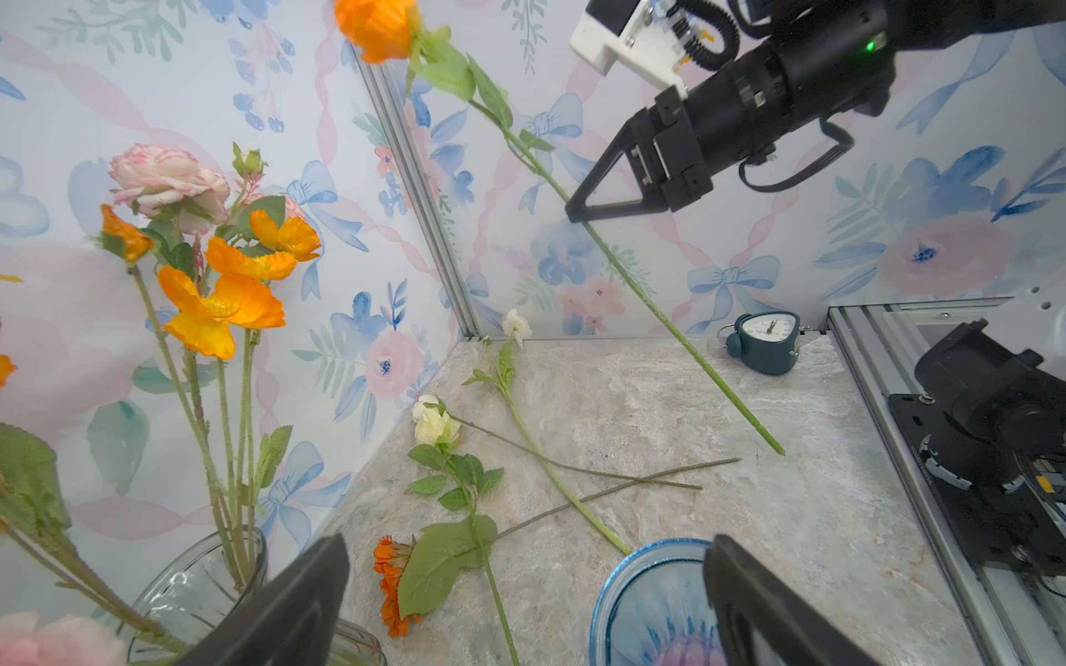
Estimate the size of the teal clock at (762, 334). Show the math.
Actual size ≈ 9.0 cm
Edges: (759, 371), (764, 312)
Size in the image = √((764 - 759)² + (371 - 312)²) = 59 px
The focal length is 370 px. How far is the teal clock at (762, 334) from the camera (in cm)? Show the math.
Depth = focal length · actual size / size in the image = 370 · 9.0 / 59 = 56.4 cm
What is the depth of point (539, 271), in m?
0.776
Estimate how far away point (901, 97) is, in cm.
46.9
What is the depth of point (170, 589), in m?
0.273
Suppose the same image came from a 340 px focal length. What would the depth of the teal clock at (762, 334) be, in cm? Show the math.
Depth = focal length · actual size / size in the image = 340 · 9.0 / 59 = 51.9 cm
